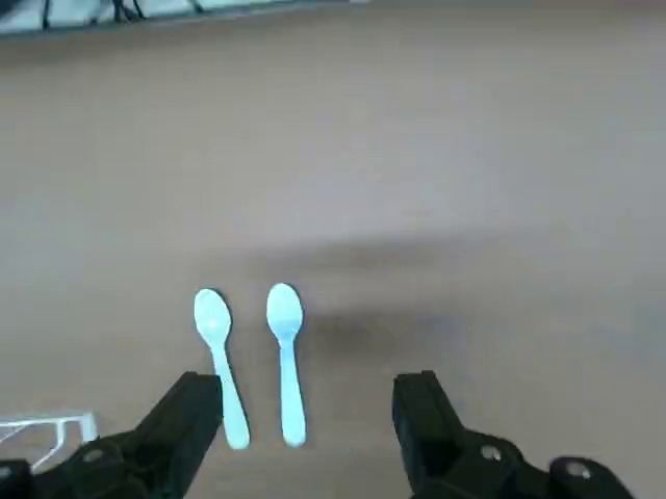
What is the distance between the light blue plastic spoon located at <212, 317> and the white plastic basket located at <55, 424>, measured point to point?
7.9 inches

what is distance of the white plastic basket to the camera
15.8 inches

